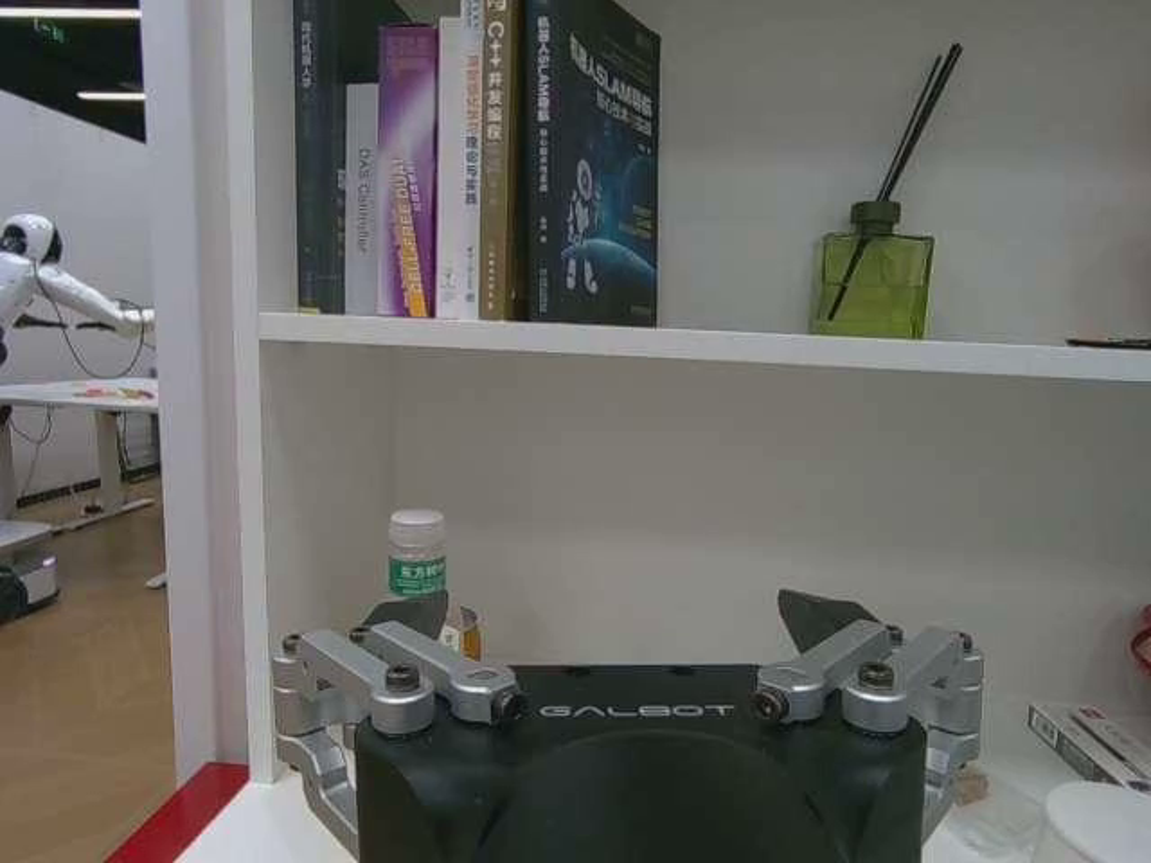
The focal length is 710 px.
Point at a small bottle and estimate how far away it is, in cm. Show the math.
Location: (873, 286)
Opposite edges: (821, 264), (930, 275)
Apparent size = √((930 − 821)² + (275 − 264)²) = 110 px
Real size ≈ 8.8 cm
Distance from the camera = focal length × real size ÷ apparent size = 710 × 8.8 ÷ 110 = 56.8 cm
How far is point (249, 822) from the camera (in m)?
0.461
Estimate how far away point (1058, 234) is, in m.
0.598
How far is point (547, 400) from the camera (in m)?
0.669
